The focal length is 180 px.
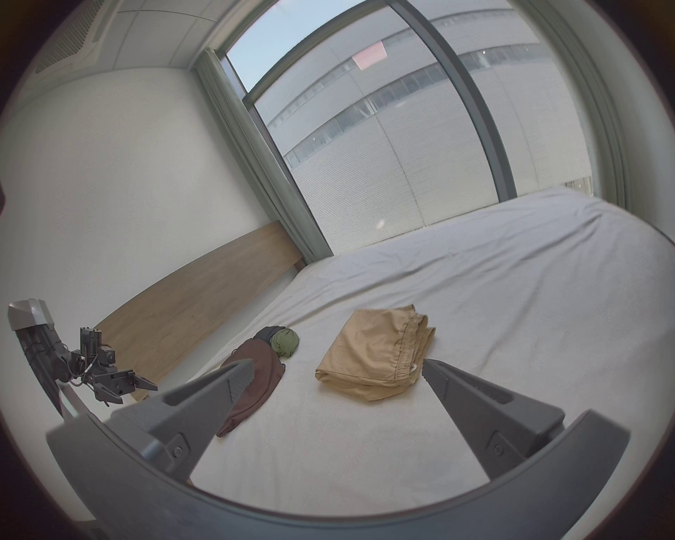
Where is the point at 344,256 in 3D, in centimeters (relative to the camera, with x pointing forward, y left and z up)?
(135.3, -5.3, 10.4)

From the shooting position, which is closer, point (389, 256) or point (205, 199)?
point (389, 256)

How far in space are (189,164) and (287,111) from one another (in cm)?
87.0

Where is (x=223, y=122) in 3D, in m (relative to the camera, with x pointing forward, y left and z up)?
(1.145, 0.984, 1.274)

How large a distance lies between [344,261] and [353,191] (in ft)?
1.775

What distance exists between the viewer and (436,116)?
843mm

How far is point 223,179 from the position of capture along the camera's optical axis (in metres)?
1.223

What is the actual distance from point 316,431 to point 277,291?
1155 mm

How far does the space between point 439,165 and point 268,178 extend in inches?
49.43

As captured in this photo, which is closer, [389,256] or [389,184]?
[389,256]

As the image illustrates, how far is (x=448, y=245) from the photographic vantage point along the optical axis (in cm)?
71.6

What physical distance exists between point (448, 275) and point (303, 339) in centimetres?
54.5

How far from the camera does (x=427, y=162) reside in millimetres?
1014

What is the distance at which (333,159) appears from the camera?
1237 millimetres

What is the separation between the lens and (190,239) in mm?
954

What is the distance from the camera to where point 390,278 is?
2.324 ft

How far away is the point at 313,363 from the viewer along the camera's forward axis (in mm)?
492

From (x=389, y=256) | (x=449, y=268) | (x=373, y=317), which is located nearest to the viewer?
(x=373, y=317)

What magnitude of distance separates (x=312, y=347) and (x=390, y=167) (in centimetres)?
118.6

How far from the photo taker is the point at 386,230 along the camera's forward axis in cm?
133.1

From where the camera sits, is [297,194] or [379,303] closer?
[379,303]

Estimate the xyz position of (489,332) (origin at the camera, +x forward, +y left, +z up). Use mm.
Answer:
(298, -315, -130)

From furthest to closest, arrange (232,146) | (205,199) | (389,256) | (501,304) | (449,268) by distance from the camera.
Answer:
(232,146), (205,199), (389,256), (449,268), (501,304)
